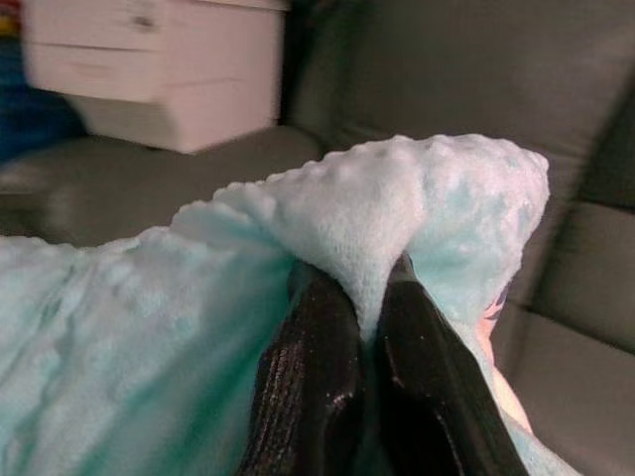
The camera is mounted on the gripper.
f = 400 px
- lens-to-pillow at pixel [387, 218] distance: 7.9 centimetres
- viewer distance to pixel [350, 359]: 6.3 centimetres
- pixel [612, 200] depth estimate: 82.6 centimetres
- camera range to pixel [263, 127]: 106.6 centimetres
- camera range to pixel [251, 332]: 9.7 centimetres
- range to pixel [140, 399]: 9.0 centimetres
